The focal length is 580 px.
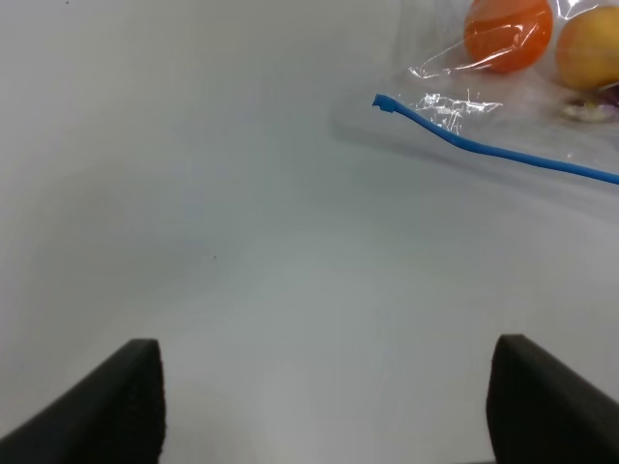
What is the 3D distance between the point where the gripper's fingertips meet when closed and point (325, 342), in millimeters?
244

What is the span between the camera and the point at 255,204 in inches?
16.86

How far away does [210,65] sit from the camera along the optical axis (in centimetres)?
51.9

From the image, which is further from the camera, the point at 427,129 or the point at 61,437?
the point at 427,129

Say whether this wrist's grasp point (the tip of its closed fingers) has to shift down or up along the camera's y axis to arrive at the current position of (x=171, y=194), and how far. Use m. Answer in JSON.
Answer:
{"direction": "up", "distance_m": 0.060}

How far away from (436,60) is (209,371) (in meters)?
0.347

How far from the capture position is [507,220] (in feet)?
1.402

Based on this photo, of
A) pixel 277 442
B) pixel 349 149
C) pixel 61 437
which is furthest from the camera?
pixel 349 149

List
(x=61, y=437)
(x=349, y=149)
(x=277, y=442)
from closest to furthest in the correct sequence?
(x=61, y=437), (x=277, y=442), (x=349, y=149)

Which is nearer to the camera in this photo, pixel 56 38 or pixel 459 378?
pixel 459 378

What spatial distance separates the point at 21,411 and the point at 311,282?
185 mm

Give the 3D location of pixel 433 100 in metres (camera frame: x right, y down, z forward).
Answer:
(0.101, -0.115, 0.500)

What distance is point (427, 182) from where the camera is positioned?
44.7 centimetres

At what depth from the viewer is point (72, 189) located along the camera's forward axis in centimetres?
43.0

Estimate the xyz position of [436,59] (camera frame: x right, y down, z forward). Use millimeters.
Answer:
(110, -159, 534)

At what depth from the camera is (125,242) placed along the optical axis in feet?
1.327

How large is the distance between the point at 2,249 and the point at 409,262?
0.275 meters

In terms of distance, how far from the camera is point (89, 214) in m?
0.418

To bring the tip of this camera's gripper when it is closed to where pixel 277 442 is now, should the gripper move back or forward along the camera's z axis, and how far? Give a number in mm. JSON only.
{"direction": "forward", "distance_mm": 206}

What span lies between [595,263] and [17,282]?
0.386m

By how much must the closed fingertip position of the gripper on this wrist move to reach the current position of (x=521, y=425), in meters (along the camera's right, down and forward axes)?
(0.034, 0.005, -0.016)

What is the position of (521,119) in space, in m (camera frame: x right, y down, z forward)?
(0.171, -0.096, 0.489)

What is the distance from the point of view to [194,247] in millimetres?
403

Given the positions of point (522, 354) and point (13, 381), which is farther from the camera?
point (13, 381)

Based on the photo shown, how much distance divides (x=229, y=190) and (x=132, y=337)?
130 millimetres

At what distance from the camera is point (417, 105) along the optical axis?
49.5 centimetres

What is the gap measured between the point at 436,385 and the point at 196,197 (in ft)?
0.697
